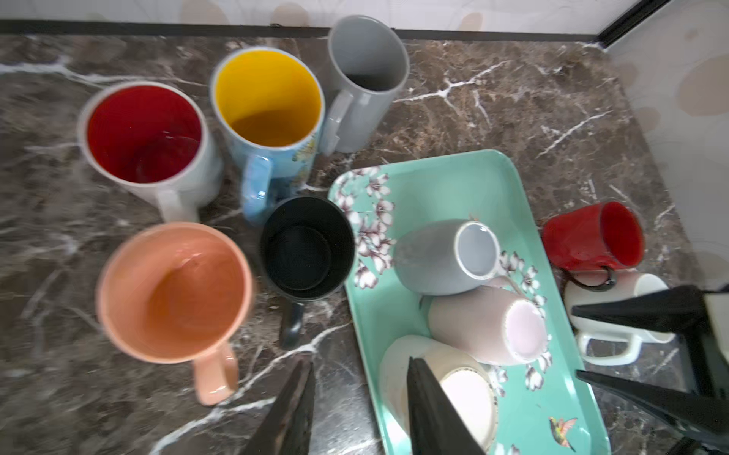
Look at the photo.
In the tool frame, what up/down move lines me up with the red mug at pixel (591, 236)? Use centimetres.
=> Down: 7.4 cm.
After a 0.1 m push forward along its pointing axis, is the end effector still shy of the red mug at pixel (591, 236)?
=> Yes.
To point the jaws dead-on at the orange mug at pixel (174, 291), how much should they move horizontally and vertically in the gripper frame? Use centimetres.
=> Left: 17.9 cm; down: 7.3 cm.
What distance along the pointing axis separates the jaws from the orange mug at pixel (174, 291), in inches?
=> ~5.1 in.
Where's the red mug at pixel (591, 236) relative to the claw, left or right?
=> Right.
